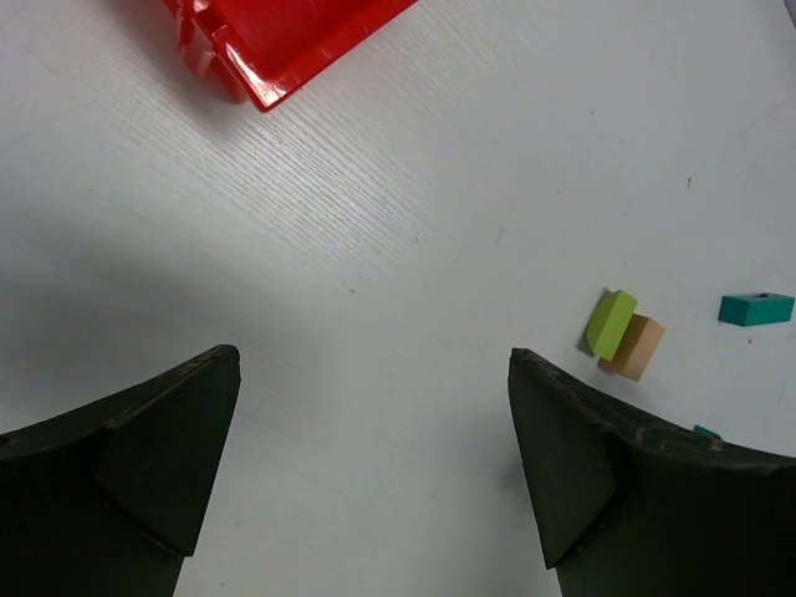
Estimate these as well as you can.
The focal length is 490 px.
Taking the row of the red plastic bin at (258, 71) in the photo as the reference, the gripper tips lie below it.
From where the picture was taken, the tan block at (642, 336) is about 0.388m away.
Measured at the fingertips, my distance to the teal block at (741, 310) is 0.446m.
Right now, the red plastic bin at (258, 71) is 0.117m from the gripper tips.
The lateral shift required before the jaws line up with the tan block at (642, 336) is 0.207m to the right.
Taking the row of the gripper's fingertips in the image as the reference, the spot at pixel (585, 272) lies above it.
